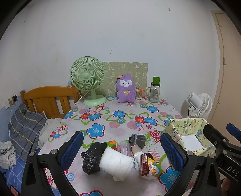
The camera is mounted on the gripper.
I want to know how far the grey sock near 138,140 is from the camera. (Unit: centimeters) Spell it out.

twenty-nine centimetres

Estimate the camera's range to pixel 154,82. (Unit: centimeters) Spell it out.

sixty-one centimetres

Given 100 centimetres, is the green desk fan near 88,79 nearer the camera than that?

yes

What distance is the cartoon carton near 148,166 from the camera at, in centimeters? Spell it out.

nineteen centimetres

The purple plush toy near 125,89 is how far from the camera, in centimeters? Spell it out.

sixty-three centimetres

